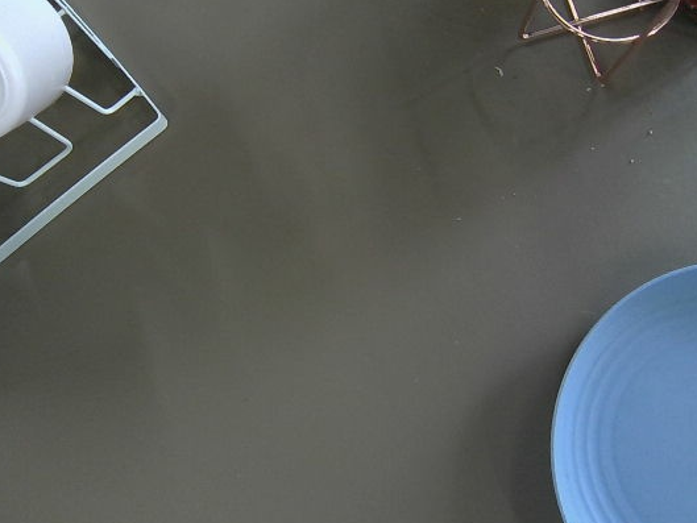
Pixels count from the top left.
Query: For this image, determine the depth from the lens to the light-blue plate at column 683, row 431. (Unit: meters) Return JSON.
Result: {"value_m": 0.374}
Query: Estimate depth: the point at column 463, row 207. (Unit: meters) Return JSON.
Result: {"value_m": 0.400}
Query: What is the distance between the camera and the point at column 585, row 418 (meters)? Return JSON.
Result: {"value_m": 0.371}
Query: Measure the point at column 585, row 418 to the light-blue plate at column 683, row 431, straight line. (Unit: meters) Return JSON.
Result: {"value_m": 0.063}
